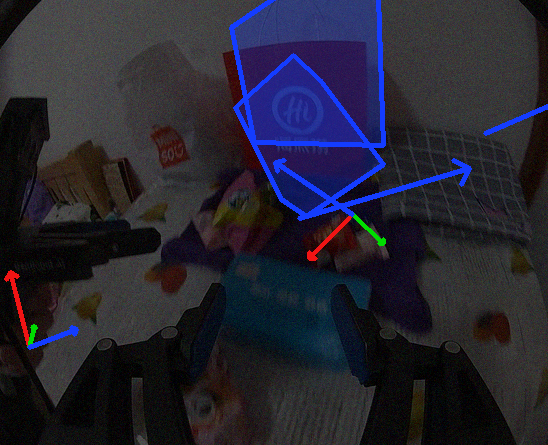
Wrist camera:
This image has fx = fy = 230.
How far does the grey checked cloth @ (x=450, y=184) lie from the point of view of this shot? Measured from the camera, the grey checked cloth @ (x=450, y=184) is 0.314 m away.
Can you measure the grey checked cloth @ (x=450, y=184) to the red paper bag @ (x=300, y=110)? A string stretched from the grey checked cloth @ (x=450, y=184) to the red paper bag @ (x=300, y=110) would measure 0.290 m.
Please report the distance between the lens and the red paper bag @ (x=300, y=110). From where the picture was taken, the red paper bag @ (x=300, y=110) is about 0.338 m away.
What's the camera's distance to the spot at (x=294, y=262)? Looking through the camera, the spot at (x=294, y=262) is about 0.311 m away.
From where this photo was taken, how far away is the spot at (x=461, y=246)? The spot at (x=461, y=246) lies at roughly 0.285 m from the camera.
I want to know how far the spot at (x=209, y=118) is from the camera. The z-distance from the camera to the spot at (x=209, y=118) is 0.397 m.
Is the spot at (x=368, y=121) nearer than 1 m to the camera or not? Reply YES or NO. YES
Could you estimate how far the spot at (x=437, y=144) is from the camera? The camera sees the spot at (x=437, y=144) at a depth of 0.358 m.
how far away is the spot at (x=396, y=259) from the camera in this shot The depth of the spot at (x=396, y=259) is 0.280 m.
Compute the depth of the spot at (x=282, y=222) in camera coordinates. The estimated depth of the spot at (x=282, y=222) from the camera is 0.372 m.
